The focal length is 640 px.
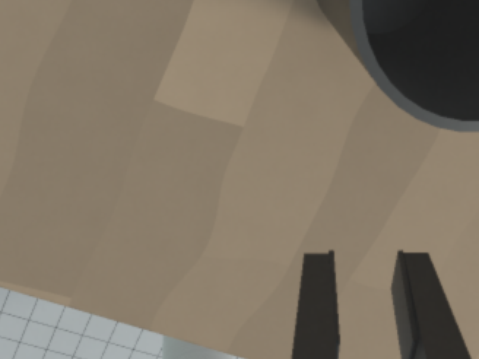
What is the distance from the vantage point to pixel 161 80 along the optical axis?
242 mm

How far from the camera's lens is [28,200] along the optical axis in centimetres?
25.3

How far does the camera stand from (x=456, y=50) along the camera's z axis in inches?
8.03

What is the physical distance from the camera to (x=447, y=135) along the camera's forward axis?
262 mm

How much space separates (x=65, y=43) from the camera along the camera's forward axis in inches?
9.22

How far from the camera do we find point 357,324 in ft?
0.951

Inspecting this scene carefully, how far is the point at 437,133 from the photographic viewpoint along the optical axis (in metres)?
0.261
